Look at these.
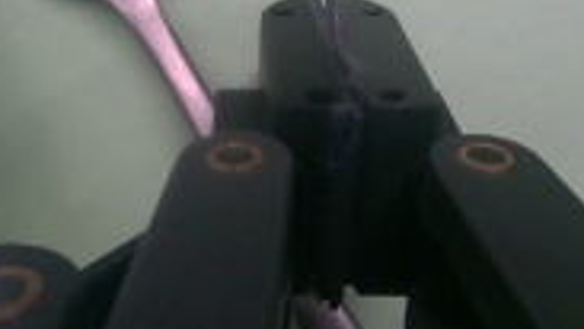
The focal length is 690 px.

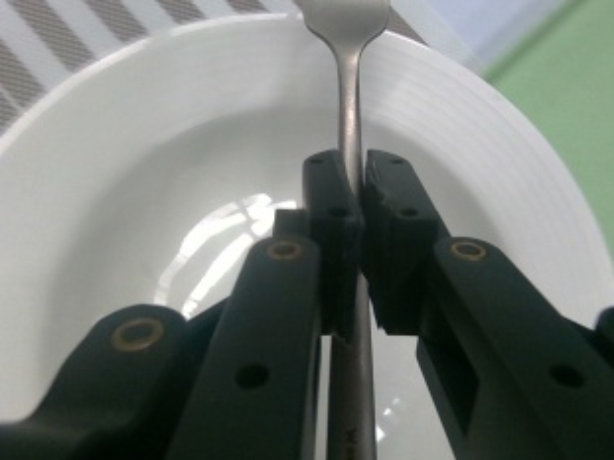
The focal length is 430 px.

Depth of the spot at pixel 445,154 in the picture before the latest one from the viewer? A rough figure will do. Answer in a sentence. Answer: The camera is separated from the spot at pixel 445,154 in the picture before the latest one by 79 mm.
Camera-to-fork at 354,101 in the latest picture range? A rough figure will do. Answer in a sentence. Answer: In camera coordinates, the fork at 354,101 in the latest picture has a depth of 112 mm.
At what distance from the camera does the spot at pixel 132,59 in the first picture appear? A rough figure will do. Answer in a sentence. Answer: The photo places the spot at pixel 132,59 in the first picture at a depth of 108 mm.
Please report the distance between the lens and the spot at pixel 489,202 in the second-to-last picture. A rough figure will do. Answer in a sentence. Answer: The camera is separated from the spot at pixel 489,202 in the second-to-last picture by 72 mm.
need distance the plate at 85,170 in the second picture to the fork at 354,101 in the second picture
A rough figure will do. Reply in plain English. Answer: Straight-line distance, the plate at 85,170 in the second picture to the fork at 354,101 in the second picture: 85 mm.
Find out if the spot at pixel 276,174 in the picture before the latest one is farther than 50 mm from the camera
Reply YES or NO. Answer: YES
